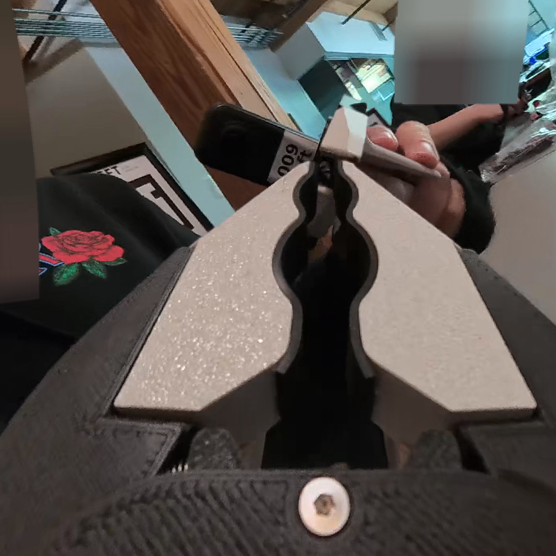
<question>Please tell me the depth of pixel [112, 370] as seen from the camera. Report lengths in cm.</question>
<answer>The distance from the camera to pixel [112, 370] is 7.5 cm.</answer>
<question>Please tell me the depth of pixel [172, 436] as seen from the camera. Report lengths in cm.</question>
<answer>The distance from the camera to pixel [172, 436] is 6.7 cm.</answer>
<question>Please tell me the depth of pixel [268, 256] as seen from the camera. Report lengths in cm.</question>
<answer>The distance from the camera to pixel [268, 256] is 9.3 cm.</answer>
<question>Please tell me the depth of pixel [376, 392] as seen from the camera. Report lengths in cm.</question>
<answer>The distance from the camera to pixel [376, 392] is 7.4 cm.</answer>
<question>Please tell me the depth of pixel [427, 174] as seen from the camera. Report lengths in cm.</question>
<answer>The distance from the camera to pixel [427, 174] is 19.2 cm.</answer>
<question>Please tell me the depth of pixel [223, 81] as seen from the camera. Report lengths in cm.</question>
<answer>The distance from the camera to pixel [223, 81] is 87.8 cm.</answer>
